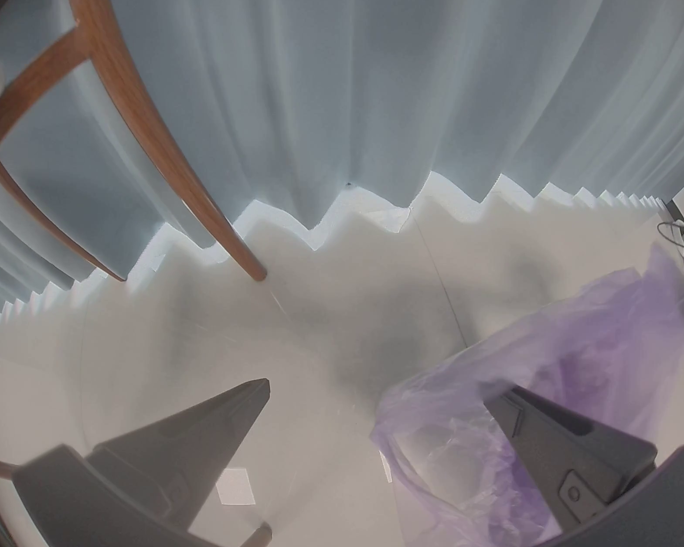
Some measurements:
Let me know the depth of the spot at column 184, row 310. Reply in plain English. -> From the viewpoint of this photo, the spot at column 184, row 310 is 36.4 centimetres away.
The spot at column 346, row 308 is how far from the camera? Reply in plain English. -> From the lens, the spot at column 346, row 308 is about 36.7 centimetres away.
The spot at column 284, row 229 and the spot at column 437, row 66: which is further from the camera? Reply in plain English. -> Of the spot at column 284, row 229 and the spot at column 437, row 66, the camera is farther from the spot at column 284, row 229.
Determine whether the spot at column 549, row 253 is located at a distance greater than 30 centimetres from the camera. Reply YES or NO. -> YES
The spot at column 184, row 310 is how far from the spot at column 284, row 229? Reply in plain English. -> The spot at column 184, row 310 lies at a distance from the spot at column 284, row 229 of about 23.9 centimetres.
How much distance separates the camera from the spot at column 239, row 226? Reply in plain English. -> The camera depth at the spot at column 239, row 226 is 43.2 centimetres.
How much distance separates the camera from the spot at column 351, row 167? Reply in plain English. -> In camera coordinates, the spot at column 351, row 167 has a depth of 40.0 centimetres.
